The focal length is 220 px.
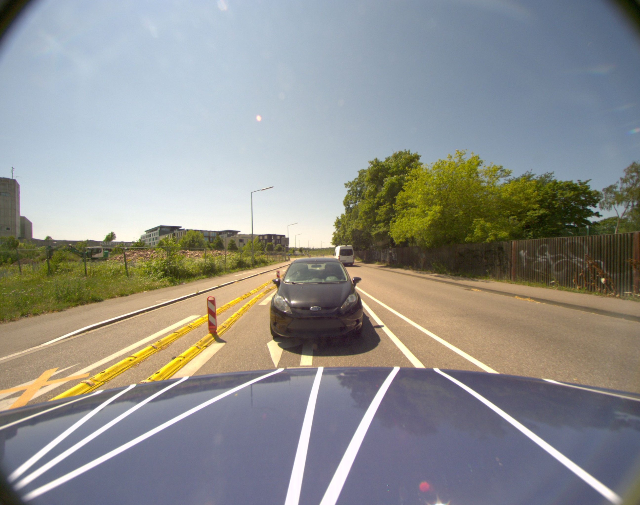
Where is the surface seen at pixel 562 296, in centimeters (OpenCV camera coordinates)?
(868, 148, 807)

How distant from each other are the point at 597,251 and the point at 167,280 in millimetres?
17592

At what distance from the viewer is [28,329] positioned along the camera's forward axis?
5200 mm

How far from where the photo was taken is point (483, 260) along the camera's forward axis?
12.7 m

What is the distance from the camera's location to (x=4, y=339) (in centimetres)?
464

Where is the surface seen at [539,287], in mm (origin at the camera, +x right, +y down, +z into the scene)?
(9150, 1364, 9426)

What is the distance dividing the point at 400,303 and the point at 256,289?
22.5 feet

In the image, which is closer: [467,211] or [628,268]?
[628,268]

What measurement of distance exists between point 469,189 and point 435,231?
3.90m

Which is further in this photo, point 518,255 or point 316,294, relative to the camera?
point 518,255

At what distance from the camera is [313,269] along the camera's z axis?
17.0 ft

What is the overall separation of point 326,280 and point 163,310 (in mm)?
5419

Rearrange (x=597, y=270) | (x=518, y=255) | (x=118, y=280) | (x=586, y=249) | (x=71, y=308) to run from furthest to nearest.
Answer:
1. (x=118, y=280)
2. (x=518, y=255)
3. (x=586, y=249)
4. (x=597, y=270)
5. (x=71, y=308)

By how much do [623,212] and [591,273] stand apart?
67.3 m

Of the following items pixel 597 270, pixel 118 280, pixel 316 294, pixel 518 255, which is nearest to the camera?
pixel 316 294

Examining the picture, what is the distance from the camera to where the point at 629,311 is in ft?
19.8

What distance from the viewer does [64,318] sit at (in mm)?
6081

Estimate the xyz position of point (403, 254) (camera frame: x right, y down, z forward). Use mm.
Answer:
(8263, -66, 22542)

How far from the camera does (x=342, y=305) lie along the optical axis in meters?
3.93

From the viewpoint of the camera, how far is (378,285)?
1169 centimetres

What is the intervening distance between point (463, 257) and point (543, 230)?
152 feet

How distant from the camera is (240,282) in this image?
546 inches

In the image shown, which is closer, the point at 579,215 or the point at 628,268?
the point at 628,268
